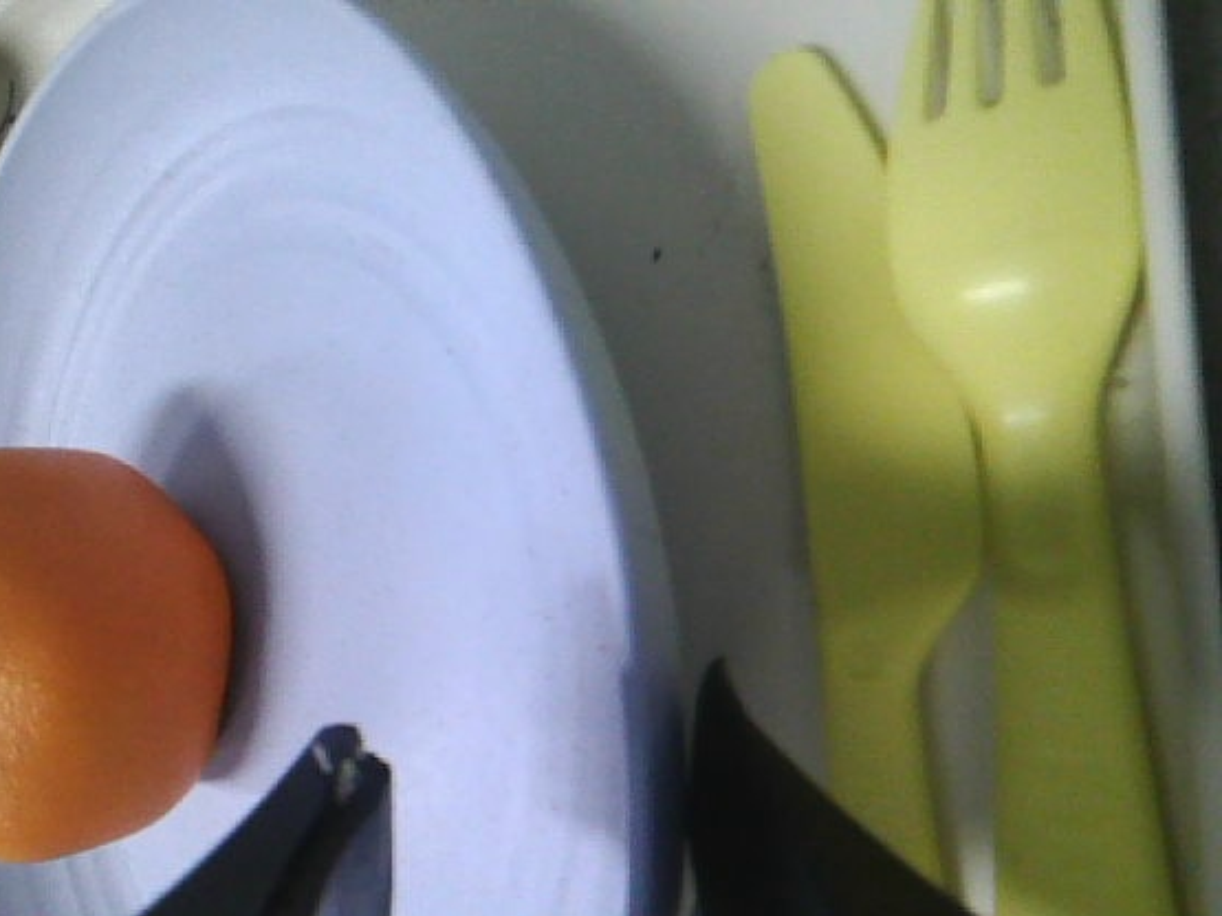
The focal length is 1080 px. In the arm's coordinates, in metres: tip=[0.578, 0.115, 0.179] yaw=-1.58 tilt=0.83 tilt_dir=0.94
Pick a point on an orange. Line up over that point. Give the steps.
Orange: at (40, 595)
Going straight down, the gripper lands at: (639, 777)
Offset right in the image ≈ -0.091 m
Offset up in the image ≈ 0.023 m
Image right, in the arm's axes = (cos(yaw), sin(yaw)) = (cos(-1.58), sin(-1.58)) = (-0.009, -1.000)
Image up, in the arm's axes = (-sin(yaw), cos(yaw)) = (1.000, -0.009)
Move = offset right × image right + offset up × image up = -0.091 × (-0.009, -1.000) + 0.023 × (1.000, -0.009) = (0.024, 0.091) m
New position = tip + move = (0.578, 0.115) + (0.024, 0.091) = (0.602, 0.206) m
Distance to move = √(0.024² + 0.091²) = 0.094 m
Lined up already (within 0.02 m)? 0.094 ≥ 0.02, so no
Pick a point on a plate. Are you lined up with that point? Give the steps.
Plate: at (260, 276)
Going straight down, the gripper lands at: (639, 777)
Offset right in the image ≈ -0.082 m
Offset up in the image ≈ 0.080 m
Image right, in the arm's axes = (cos(yaw), sin(yaw)) = (cos(-1.58), sin(-1.58)) = (-0.009, -1.000)
Image up, in the arm's axes = (-sin(yaw), cos(yaw)) = (1.000, -0.009)
Move = offset right × image right + offset up × image up = -0.082 × (-0.009, -1.000) + 0.080 × (1.000, -0.009) = (0.081, 0.081) m
New position = tip + move = (0.578, 0.115) + (0.081, 0.081) = (0.659, 0.196) m
Distance to move = √(0.081² + 0.081²) = 0.115 m
Lined up (within 0.02 m)? 0.115 ≥ 0.02, so no
